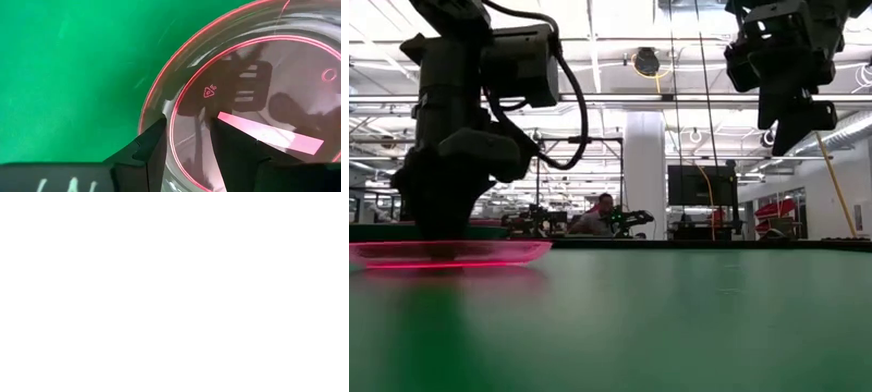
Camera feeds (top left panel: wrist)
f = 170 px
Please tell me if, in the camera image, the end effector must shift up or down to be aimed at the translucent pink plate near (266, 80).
up

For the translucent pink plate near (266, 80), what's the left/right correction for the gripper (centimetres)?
4.6 centimeters to the right

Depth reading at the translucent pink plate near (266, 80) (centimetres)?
10.2 centimeters

